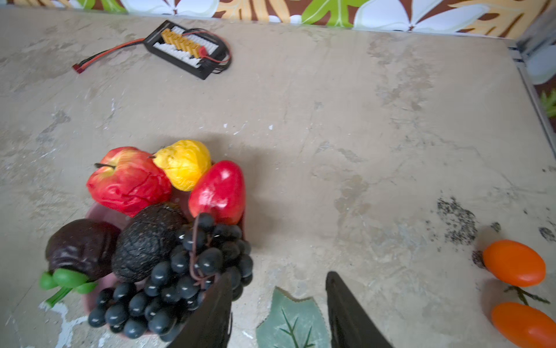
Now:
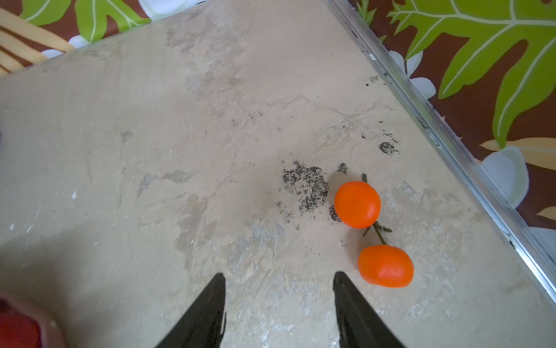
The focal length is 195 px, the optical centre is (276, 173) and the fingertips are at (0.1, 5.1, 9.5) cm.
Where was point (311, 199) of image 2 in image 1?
[457, 235]
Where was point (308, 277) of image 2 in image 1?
[437, 293]
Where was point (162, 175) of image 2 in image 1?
[338, 148]
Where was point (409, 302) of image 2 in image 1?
out of view
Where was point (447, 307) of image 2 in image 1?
out of view
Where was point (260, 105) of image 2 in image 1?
[433, 137]
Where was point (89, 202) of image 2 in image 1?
[280, 138]
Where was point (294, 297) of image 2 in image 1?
[420, 300]
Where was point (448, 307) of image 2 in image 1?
out of view
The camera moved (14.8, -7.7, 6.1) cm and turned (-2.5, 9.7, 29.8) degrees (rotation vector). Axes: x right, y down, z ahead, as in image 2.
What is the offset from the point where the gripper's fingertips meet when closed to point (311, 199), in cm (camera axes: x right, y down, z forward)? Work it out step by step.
Match in image 1: (457, 235)
Lens distortion: small
Corrected for the turn = (457, 235) rotated by (2.5, -9.7, -29.8) degrees = (408, 142)
Parallax in x = 408 - 311 = 97 px
Pixels from centre = 408 - 276 = 132 px
Depth = (focal length × move right - pixels from centre × move ahead) / parallax = (195 × 14.8 - 132 × 6.1) / 97 = (2886 - 805.2) / 97 = 2080.8 / 97 = 21.5 cm
Right of the camera ≈ 3.8 cm
Down from the camera ≈ 2.7 cm
From the fingertips = (right, down, depth) - fingertips = (3.8, 2.7, 21.5) - (0.1, 5.1, 9.5) = (3.7, -2.4, 12.0) cm
Between the fingers? no
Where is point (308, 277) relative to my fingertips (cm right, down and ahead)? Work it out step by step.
Match in image 1: (437, 293)
Lens distortion: small
Corrected for the turn = (437, 293) rotated by (2.5, -9.7, -29.8) degrees = (416, 194)
Parallax in x = 416 - 308 = 108 px
Pixels from centre = 416 - 276 = 140 px
Depth = (focal length × move right - pixels from centre × move ahead) / parallax = (195 × 14.8 - 140 × 6.1) / 108 = (2886 - 854) / 108 = 2032 / 108 = 18.8 cm
Right of the camera ≈ 3.1 cm
Down from the camera ≈ 9.4 cm
From the fingertips = (right, down, depth) - fingertips = (3.1, 9.4, 18.8) - (0.1, 5.1, 9.5) = (3.0, 4.3, 9.3) cm
Between the fingers? no
